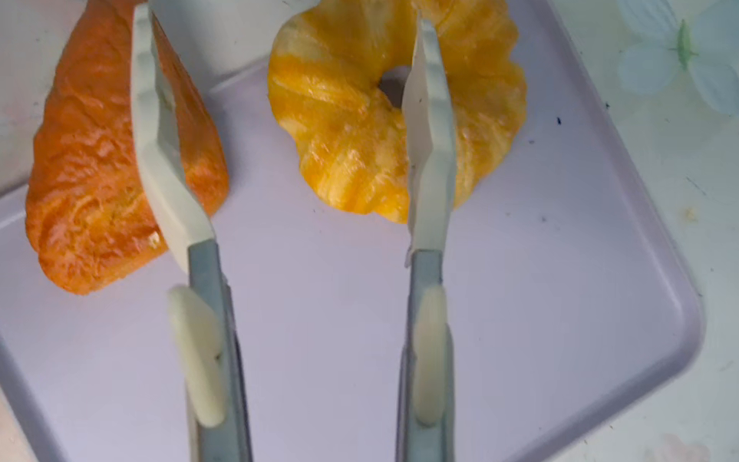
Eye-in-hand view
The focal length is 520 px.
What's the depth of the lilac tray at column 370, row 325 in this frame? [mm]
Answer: 304
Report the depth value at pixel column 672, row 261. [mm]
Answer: 344
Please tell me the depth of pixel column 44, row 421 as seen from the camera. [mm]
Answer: 261
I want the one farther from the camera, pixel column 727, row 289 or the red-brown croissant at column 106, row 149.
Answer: pixel column 727, row 289
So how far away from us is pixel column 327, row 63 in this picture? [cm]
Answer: 28.3
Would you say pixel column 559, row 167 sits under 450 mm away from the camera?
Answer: Yep.
